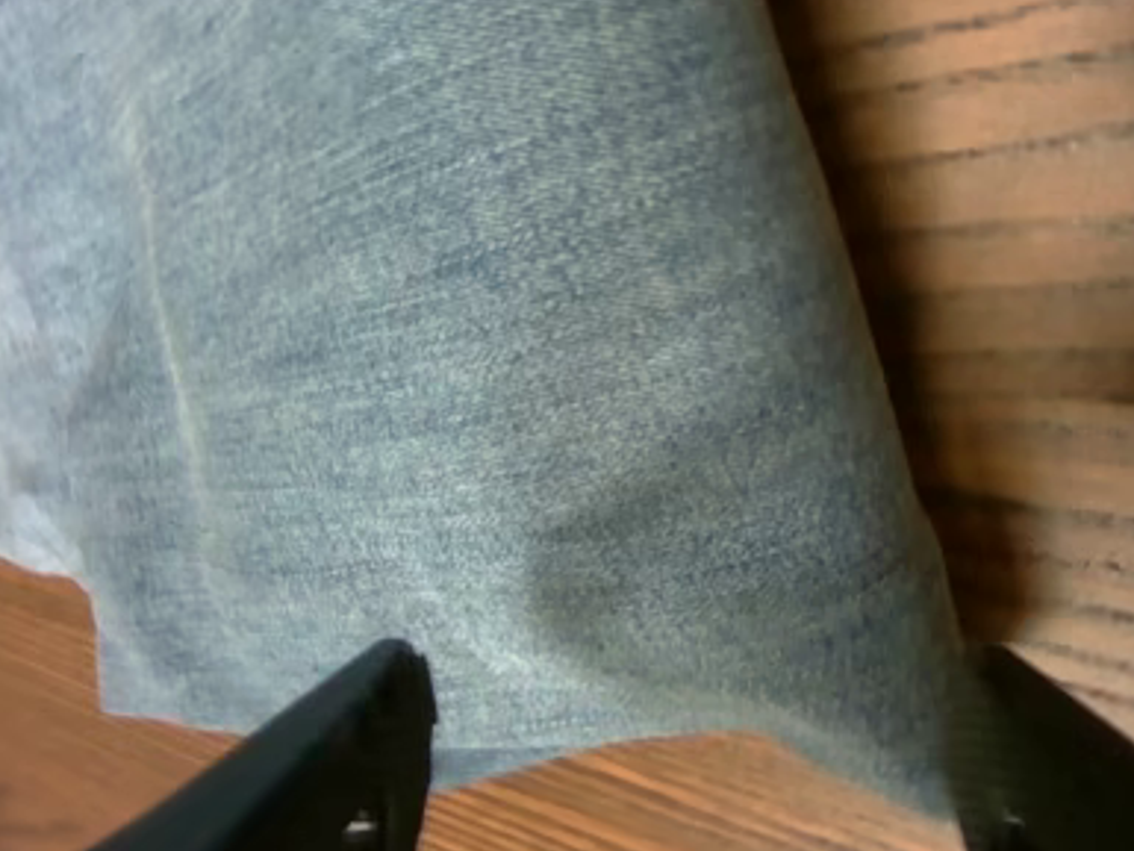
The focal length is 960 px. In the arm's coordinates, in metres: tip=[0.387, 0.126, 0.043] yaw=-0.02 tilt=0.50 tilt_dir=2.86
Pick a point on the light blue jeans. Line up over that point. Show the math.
Light blue jeans: at (304, 307)
Where the gripper would land: (790, 565)
Offset right in the image ~ -0.082 m
Offset up in the image ~ 0.022 m
Image right, in the arm's axes = (cos(yaw), sin(yaw)) = (cos(-0.02), sin(-0.02)) = (1.000, -0.020)
Image up, in the arm's axes = (-sin(yaw), cos(yaw)) = (0.020, 1.000)
Move = offset right * image right + offset up * image up = -0.082 * (1.000, -0.020) + 0.022 * (0.020, 1.000) = (-0.082, 0.024) m
New position = tip + move = (0.387, 0.126) + (-0.082, 0.024) = (0.305, 0.150) m
Length of the move = sqrt((-0.082)**2 + 0.024**2) = 0.085 m
Lined up already (within 0.02 m)? 0.085 >= 0.02, so no
